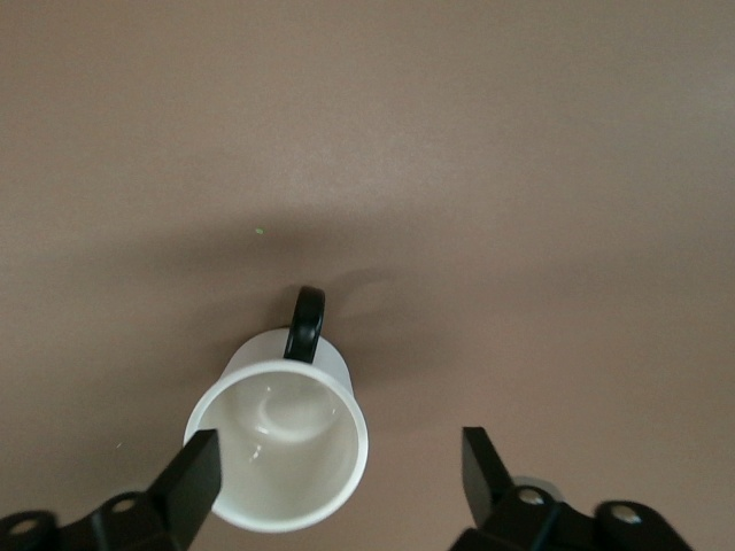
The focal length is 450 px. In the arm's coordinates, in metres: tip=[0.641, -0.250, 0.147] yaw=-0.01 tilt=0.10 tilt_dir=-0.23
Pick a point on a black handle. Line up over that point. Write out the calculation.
Black handle: at (307, 318)
Where the gripper would land: (331, 331)
Gap right in the picture: about -0.015 m
Gap up in the picture: about 0.023 m
Picture right, in the arm's axes = (cos(yaw), sin(yaw)) = (cos(-0.01), sin(-0.01)) = (1.000, -0.010)
Picture up, in the arm's axes = (-sin(yaw), cos(yaw)) = (0.010, 1.000)
Move = gap right * picture right + gap up * picture up = -0.015 * (1.000, -0.010) + 0.023 * (0.010, 1.000) = (-0.015, 0.023) m
Goal = tip + move = (0.641, -0.250) + (-0.015, 0.023) = (0.626, -0.227) m
Length of the move = sqrt((-0.015)^2 + 0.023^2) = 0.027 m
Lined up before moving (within 0.02 m)? 0.027 >= 0.02, so no
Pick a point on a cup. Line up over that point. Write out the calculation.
Cup: at (281, 408)
Where the gripper would land: (331, 331)
Gap right in the picture: about -0.037 m
Gap up in the picture: about -0.055 m
Picture right, in the arm's axes = (cos(yaw), sin(yaw)) = (cos(-0.01), sin(-0.01)) = (1.000, -0.010)
Picture up, in the arm's axes = (-sin(yaw), cos(yaw)) = (0.010, 1.000)
Move = gap right * picture right + gap up * picture up = -0.037 * (1.000, -0.010) + (-0.055) * (0.010, 1.000) = (-0.038, -0.055) m
Goal = tip + move = (0.641, -0.250) + (-0.038, -0.055) = (0.603, -0.305) m
Length of the move = sqrt((-0.038)^2 + (-0.055)^2) = 0.067 m
Lined up before moving (within 0.02 m)? 0.067 >= 0.02, so no
